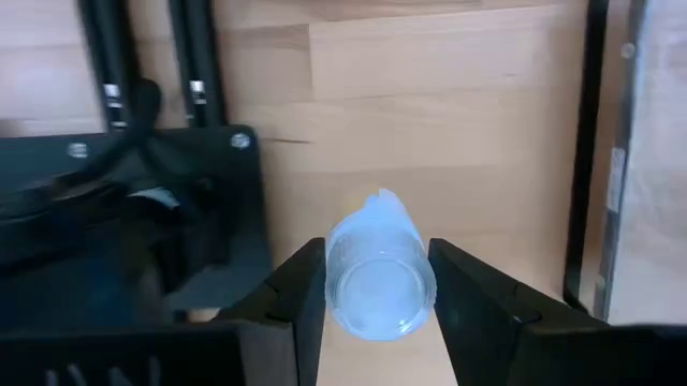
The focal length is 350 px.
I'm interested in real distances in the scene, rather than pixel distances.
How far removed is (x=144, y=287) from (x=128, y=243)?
1.8 centimetres

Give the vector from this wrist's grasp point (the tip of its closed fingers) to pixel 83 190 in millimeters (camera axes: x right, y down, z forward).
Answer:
(-106, -21, 15)

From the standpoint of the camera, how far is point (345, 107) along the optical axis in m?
0.23

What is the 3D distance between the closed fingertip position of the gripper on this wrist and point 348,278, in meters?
0.02

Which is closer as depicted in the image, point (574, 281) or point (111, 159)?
point (111, 159)

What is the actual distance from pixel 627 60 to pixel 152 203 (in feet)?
0.84

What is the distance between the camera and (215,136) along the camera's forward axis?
213 mm

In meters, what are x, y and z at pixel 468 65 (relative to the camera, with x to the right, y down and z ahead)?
(0.076, -0.082, 0.217)

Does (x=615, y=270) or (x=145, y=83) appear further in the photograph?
(x=145, y=83)

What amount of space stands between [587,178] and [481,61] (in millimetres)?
105

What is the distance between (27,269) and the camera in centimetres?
8.9

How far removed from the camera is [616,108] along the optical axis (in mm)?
183

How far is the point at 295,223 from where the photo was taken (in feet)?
0.82

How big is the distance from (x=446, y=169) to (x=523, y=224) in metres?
0.07

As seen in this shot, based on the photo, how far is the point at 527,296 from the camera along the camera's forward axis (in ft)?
0.22

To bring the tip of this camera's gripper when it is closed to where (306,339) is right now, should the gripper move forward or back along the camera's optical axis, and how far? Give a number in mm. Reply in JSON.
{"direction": "back", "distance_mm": 36}

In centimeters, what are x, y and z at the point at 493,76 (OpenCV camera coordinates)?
(9.2, -7.5, 21.8)

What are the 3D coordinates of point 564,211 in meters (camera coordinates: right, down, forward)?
(0.149, 0.011, 0.237)

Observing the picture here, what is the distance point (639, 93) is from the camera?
175mm

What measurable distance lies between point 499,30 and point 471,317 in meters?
0.20

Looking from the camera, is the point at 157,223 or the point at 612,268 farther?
the point at 612,268

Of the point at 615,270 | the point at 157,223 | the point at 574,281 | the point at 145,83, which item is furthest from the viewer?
the point at 574,281

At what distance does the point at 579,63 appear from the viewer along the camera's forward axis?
0.699 ft

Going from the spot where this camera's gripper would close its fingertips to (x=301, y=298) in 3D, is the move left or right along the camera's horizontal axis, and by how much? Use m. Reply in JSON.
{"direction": "left", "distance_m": 0.019}

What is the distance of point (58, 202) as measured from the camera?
0.358 feet

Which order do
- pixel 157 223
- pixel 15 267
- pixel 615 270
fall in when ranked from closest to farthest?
pixel 15 267
pixel 157 223
pixel 615 270

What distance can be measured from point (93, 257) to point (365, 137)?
0.547ft
